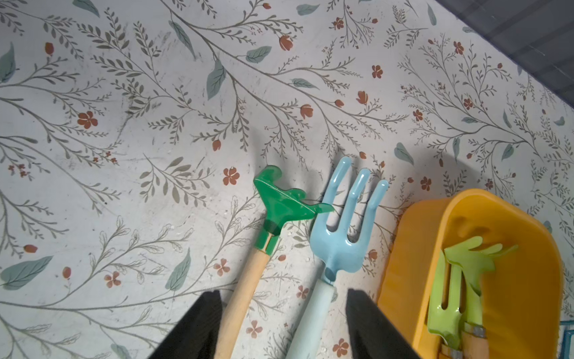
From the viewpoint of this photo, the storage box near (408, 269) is 22.1 centimeters away.
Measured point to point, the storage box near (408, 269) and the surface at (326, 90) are 19.2 centimeters apart.
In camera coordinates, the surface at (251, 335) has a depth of 21.0 centimeters.
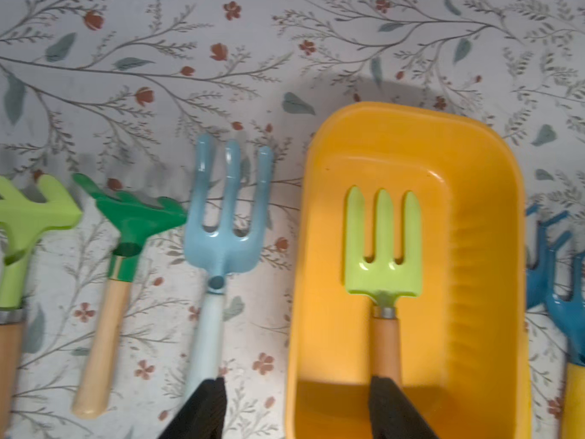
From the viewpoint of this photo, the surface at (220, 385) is 9.2 centimeters away.
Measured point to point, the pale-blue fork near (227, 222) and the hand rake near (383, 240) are 13.4 centimeters apart.
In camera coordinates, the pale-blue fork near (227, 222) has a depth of 23.8 centimeters.
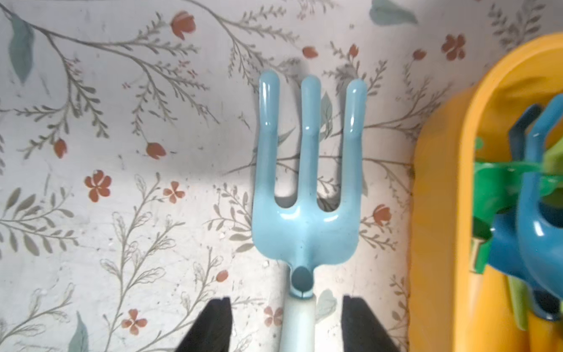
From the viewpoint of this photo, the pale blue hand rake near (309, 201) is 17.0 centimeters away.
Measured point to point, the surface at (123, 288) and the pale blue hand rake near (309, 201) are 12.2 centimeters apart.
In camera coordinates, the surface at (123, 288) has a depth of 17.6 centimeters.
